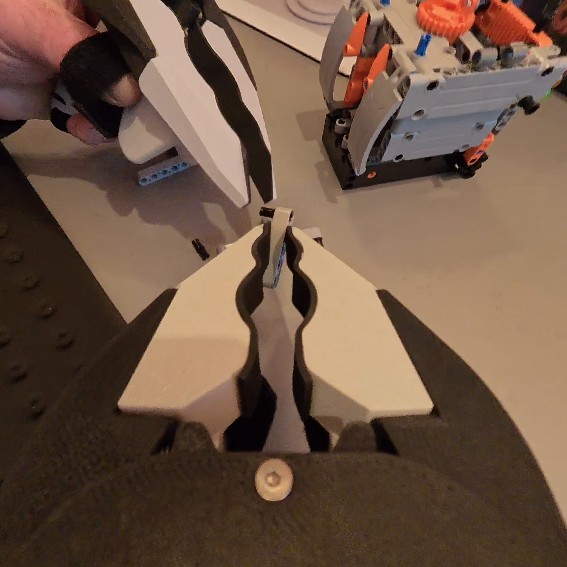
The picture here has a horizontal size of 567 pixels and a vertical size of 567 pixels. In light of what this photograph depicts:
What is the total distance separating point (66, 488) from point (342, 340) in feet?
0.19

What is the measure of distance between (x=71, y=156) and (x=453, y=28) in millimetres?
269

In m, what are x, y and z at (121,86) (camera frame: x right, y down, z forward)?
(-0.070, -0.086, 0.131)

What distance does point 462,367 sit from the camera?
0.07m

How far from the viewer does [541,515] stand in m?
0.05

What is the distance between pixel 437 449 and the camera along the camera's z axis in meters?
0.06

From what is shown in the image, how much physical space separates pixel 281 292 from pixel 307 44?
266 millimetres

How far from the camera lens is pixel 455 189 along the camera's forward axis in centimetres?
24.3

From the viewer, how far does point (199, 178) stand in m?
0.24

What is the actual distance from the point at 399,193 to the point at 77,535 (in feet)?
0.81

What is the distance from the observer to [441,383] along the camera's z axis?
0.07m

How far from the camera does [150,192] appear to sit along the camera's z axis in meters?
0.23

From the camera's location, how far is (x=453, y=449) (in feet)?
0.20

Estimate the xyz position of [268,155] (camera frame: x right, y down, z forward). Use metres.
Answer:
(-0.007, -0.063, 0.152)

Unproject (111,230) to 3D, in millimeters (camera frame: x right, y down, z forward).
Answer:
(-118, -37, 217)

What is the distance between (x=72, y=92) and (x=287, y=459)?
0.17 meters

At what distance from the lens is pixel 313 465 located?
54mm
